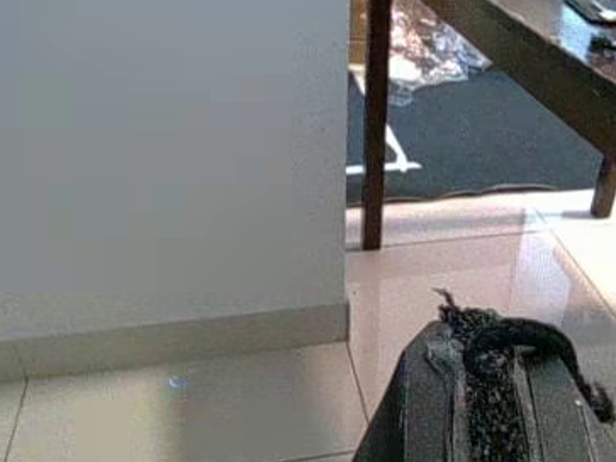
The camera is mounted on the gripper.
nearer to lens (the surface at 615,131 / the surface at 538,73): the surface at 615,131
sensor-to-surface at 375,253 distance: 1.409m
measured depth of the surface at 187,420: 1.080m
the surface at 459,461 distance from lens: 0.072m
